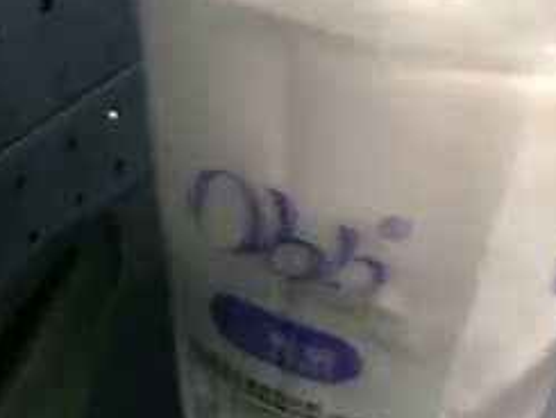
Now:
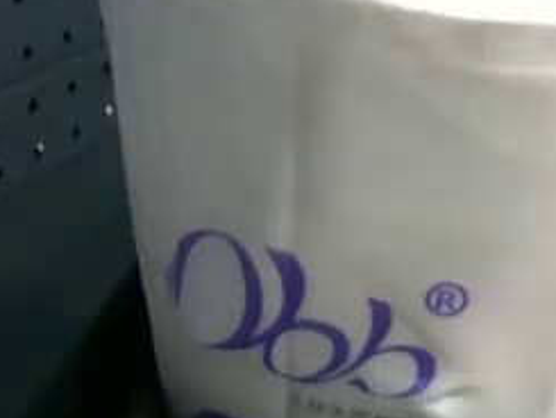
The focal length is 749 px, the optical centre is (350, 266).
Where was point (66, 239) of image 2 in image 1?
hidden
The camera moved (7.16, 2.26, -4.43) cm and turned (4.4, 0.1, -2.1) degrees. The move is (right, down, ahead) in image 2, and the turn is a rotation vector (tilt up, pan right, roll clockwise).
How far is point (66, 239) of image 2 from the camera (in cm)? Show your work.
Match in image 1: hidden, so can't triangulate
Depth by eye ≈ 34.0 cm
